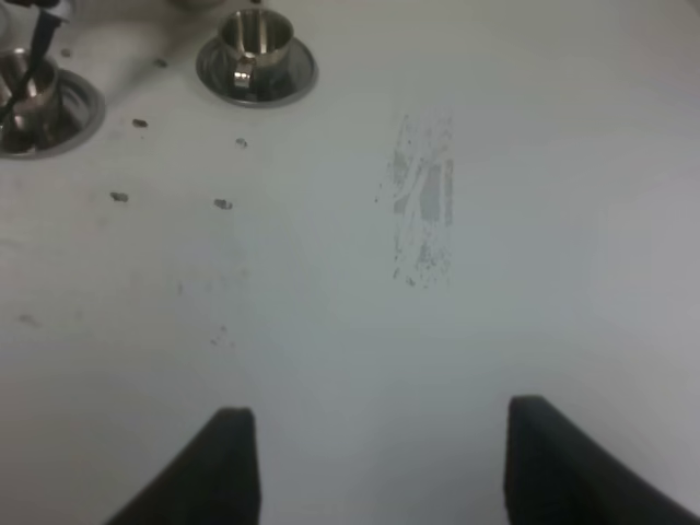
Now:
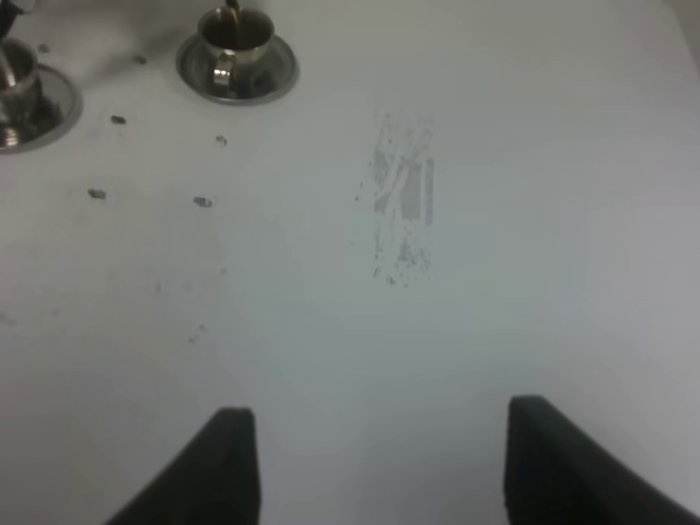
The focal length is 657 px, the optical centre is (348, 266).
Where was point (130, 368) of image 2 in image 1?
[152, 369]
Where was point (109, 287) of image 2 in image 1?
[132, 289]
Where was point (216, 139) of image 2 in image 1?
[236, 142]
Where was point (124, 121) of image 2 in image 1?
[145, 125]
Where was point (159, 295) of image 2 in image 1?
[180, 297]
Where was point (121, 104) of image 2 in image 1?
[143, 107]
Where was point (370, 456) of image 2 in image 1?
[390, 458]
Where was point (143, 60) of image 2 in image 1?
[164, 64]
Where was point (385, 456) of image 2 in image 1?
[405, 459]
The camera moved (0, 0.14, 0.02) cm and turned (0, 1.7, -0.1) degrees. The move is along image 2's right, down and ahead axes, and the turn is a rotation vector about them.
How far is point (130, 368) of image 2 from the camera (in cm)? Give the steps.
In image 1: (152, 369)
Lens distortion: small
With the camera's turn undone = (152, 369) rotated by (0, -1.7, 0.1) degrees = (130, 370)
Shift in y = 370 − 368 = 2 px, too small to triangulate
Estimated depth ≈ 40.0 cm
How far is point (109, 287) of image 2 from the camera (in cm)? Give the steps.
In image 1: (132, 289)
Lens distortion: small
With the camera's turn undone = (132, 289) rotated by (0, -1.7, 0.1) degrees = (110, 289)
Shift in y = 289 − 287 = 2 px, too small to triangulate
Estimated depth ≈ 43.2 cm
